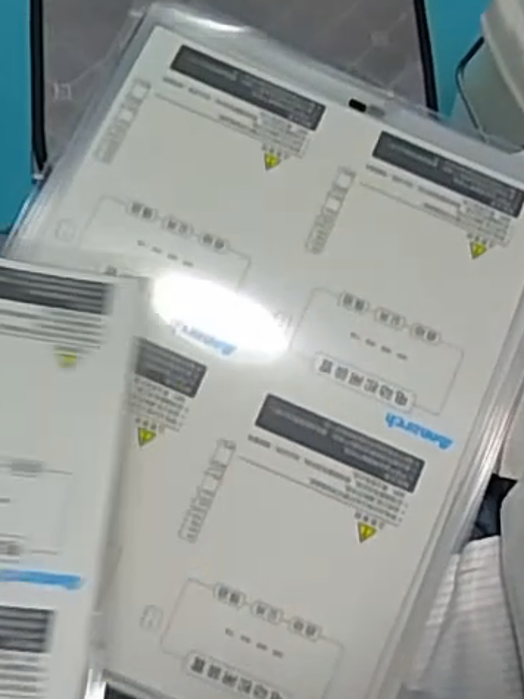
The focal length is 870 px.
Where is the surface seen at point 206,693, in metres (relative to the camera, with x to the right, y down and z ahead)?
(-0.031, 0.195, 0.489)

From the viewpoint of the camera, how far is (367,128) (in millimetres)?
547

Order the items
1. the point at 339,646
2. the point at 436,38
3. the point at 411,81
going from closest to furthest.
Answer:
the point at 339,646, the point at 411,81, the point at 436,38

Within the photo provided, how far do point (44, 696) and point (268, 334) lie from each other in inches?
8.90

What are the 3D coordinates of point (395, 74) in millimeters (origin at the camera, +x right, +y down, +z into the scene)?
(117, -240, 761)

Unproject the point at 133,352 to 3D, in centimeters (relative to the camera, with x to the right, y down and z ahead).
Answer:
(-7.3, 0.2, 49.8)

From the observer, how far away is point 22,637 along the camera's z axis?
42.2 cm

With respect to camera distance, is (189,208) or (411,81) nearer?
(189,208)

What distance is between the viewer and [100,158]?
525 mm

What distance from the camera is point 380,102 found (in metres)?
0.559

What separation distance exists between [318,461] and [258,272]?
0.118 metres

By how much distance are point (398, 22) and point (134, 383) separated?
1.473ft

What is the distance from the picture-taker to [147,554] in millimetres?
496

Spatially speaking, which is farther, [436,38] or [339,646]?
[436,38]

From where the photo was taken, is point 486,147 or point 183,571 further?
point 486,147

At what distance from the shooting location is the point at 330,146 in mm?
542

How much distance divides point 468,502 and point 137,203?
26.5 centimetres

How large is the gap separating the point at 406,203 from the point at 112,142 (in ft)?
0.601

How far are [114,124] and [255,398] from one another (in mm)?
189

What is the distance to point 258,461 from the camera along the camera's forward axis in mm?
499

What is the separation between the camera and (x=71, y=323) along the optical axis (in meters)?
0.494

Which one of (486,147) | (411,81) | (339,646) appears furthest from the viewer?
(411,81)

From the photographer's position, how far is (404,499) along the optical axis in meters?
0.497
